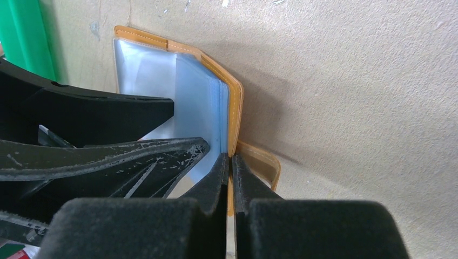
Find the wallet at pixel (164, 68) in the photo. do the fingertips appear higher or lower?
lower
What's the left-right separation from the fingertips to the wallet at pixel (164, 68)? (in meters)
0.052 m to the left
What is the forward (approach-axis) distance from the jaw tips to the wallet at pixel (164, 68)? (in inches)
2.8 in
